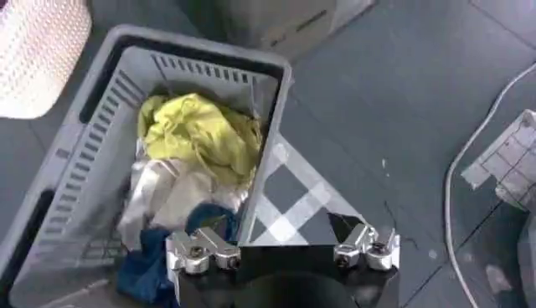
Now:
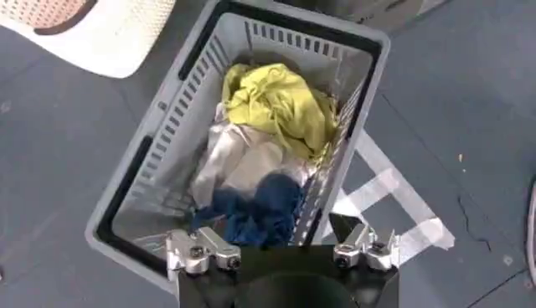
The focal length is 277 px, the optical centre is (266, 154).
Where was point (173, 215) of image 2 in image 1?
[100, 264]
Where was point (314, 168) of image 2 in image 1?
[246, 193]
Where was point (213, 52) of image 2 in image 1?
[121, 88]
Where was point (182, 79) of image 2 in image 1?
[84, 122]
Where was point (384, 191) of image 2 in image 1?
[317, 205]
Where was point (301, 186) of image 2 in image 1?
[235, 212]
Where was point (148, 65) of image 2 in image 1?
[64, 102]
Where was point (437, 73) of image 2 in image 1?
[354, 85]
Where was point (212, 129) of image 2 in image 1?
[133, 166]
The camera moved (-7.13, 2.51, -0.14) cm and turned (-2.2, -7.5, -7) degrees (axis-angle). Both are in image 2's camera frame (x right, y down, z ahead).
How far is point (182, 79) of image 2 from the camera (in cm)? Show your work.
Same point in image 1: (84, 122)
Lens distortion: small
Corrected for the turn = (84, 122) rotated by (2.2, 7.5, 7) degrees = (136, 95)
Shift in x = 136 - 182 = -46 px
Pixels from centre = 136 - 266 = -130 px
Depth = (focal length * move right - pixels from centre * move ahead) / shift = (277 * (-7.13) - (-130) * (-0.14)) / (-46) = (-1975.01 - 18.2) / (-46) = -1993.21 / (-46) = 43.3 cm
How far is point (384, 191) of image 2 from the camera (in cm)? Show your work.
Same point in image 1: (317, 205)
Lens distortion: small
Corrected for the turn = (317, 205) rotated by (2.2, 7.5, 7) degrees = (349, 204)
Shift in x = 349 - 384 = -35 px
Pixels from centre = 349 - 266 = 83 px
Depth = (focal length * move right - pixels from centre * move ahead) / shift = (277 * (-7.13) - 83 * (-0.14)) / (-35) = (-1975.01 - (-11.62)) / (-35) = -1963.39 / (-35) = 56.1 cm
